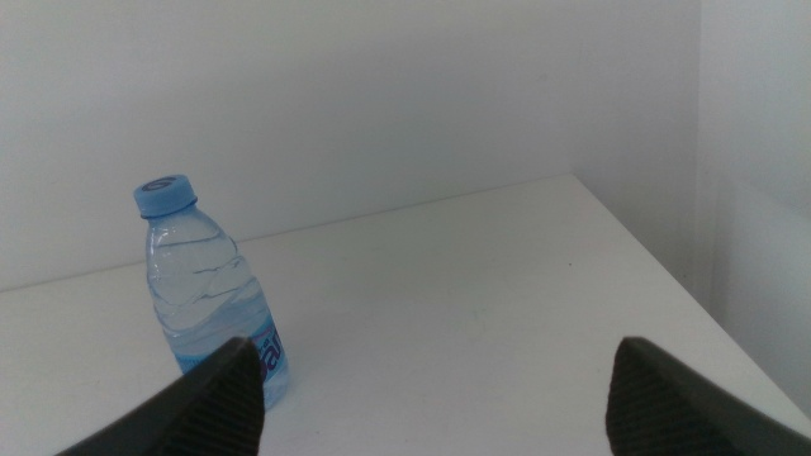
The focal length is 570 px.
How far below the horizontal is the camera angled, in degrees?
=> 24°
